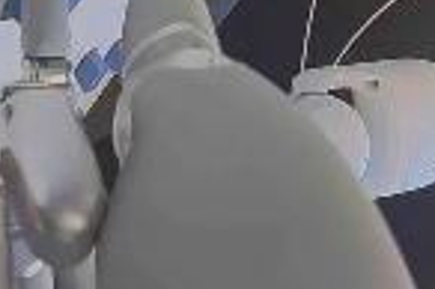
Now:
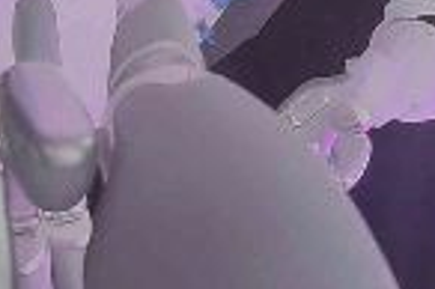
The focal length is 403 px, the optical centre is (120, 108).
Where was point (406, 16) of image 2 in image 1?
[317, 90]
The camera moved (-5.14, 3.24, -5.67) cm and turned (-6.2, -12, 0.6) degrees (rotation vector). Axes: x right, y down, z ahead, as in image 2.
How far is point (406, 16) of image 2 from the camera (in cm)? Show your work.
Same point in image 1: (317, 90)
Lens distortion: too large to triangulate
Depth by eye ≈ 37.5 cm
